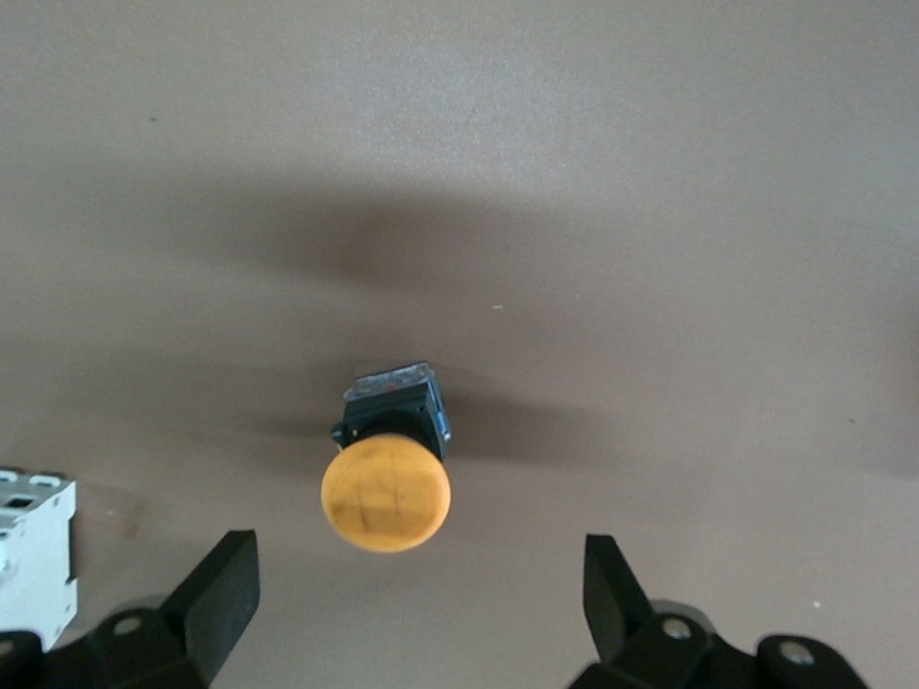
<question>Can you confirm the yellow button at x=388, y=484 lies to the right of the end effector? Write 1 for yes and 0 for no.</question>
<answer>0</answer>
